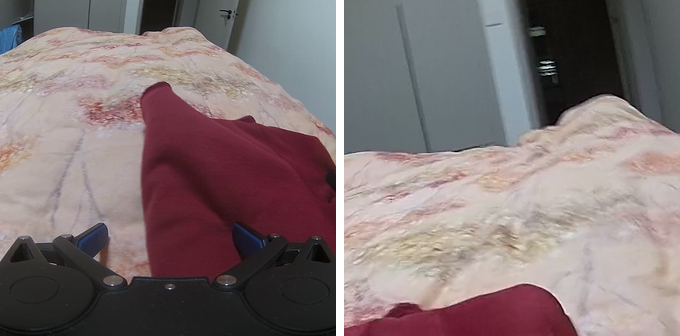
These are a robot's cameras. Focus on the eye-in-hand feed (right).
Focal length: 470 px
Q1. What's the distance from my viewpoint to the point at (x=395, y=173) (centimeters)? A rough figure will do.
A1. Around 156 centimeters.

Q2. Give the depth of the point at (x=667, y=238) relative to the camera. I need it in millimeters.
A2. I'd estimate 383 millimeters.

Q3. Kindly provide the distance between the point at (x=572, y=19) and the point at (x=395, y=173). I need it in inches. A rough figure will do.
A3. 134 inches

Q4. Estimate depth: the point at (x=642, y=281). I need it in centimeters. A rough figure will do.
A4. The depth is 32 centimeters.

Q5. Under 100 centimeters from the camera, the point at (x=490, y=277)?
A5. Yes

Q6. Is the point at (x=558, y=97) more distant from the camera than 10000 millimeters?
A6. No

